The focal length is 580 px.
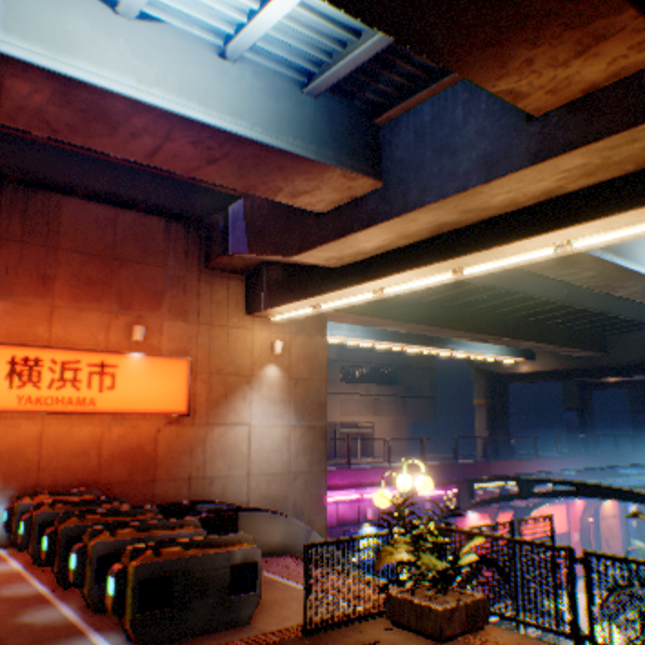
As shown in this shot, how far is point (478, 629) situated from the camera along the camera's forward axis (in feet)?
27.3

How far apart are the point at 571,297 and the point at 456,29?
26843 millimetres

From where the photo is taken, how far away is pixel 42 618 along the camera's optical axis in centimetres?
853

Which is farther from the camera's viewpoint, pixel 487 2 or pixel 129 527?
pixel 129 527

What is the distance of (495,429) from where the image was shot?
47893 millimetres

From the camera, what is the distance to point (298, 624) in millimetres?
8414

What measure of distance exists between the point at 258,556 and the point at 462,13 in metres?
7.84

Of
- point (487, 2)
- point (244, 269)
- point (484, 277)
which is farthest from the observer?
point (484, 277)

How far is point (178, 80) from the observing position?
915cm

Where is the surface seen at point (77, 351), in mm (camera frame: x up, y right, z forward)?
(-737, -6327, 14789)

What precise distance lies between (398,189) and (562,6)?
15.9ft

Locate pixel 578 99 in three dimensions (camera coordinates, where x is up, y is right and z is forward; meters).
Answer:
(3.28, 3.74, 8.60)

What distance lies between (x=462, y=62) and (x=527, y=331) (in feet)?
94.5

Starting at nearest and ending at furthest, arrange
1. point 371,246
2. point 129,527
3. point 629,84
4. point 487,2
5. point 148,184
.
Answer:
point 487,2
point 629,84
point 129,527
point 371,246
point 148,184

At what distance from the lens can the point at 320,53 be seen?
397 inches

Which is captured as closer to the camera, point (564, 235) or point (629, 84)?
point (629, 84)

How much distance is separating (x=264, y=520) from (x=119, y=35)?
977cm

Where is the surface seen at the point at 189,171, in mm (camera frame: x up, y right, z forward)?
(2932, -2587, 11181)

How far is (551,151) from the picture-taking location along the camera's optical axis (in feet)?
29.1

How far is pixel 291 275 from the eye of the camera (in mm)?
16517

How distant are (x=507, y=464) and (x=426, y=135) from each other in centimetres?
2604

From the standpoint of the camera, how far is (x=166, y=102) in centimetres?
895
